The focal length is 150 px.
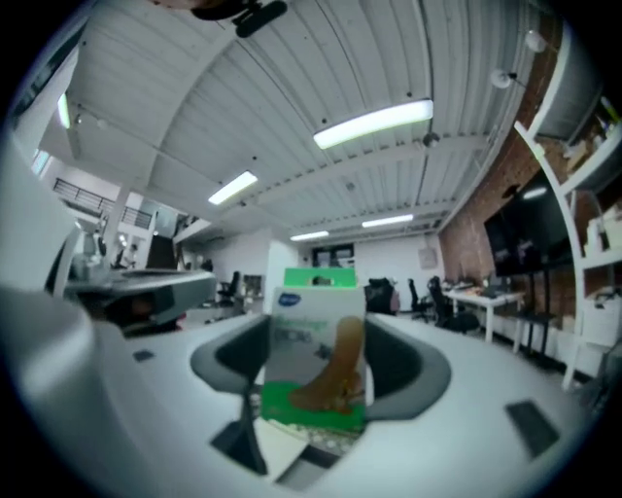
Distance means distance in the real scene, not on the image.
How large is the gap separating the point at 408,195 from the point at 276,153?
2830 millimetres

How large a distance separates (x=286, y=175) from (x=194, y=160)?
1551 mm

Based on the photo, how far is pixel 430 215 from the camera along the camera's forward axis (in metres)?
3.413

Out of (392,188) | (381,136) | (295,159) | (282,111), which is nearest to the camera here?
(282,111)

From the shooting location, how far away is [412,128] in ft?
4.432

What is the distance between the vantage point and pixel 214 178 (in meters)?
2.211

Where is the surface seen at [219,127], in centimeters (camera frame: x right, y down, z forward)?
(-119.4, -144.7, 132.8)

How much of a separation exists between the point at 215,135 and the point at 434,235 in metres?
6.022

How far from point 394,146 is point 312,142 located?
1144mm

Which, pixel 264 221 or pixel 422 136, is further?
pixel 264 221

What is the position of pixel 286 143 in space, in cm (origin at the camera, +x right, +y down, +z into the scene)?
(-38.4, -134.7, 170.7)

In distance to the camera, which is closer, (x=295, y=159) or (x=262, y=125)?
(x=262, y=125)

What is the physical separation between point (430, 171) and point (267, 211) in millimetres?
3578

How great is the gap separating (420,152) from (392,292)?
2.241 meters

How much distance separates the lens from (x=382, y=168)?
2.137 m

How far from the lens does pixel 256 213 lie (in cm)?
359.3

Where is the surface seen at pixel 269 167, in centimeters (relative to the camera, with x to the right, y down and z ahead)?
(-72.6, -122.3, 212.7)

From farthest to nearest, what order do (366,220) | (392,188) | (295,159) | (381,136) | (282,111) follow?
(366,220) > (392,188) > (295,159) > (381,136) > (282,111)

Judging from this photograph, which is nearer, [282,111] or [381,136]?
[282,111]

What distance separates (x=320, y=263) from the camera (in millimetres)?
5520

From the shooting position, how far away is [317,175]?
2192mm

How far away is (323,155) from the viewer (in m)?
1.927

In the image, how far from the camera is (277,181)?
2471 millimetres
